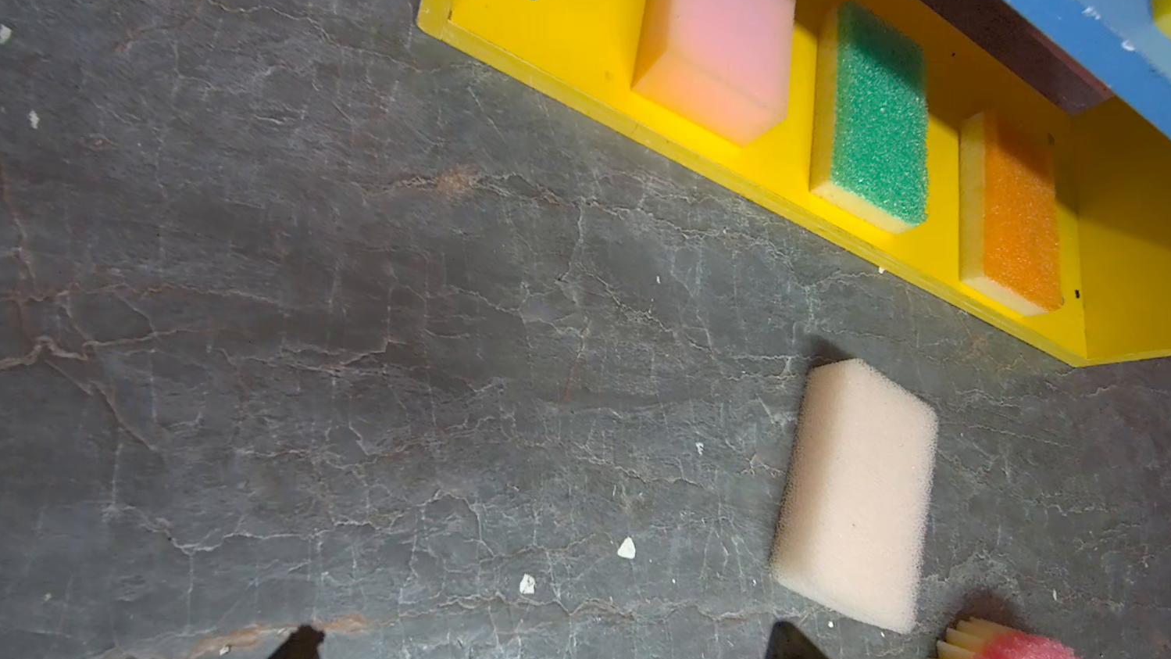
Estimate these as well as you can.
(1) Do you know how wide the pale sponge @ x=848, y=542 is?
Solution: 75 millimetres
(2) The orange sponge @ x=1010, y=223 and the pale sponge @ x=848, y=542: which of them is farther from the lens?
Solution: the orange sponge
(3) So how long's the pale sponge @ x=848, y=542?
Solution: 113 millimetres
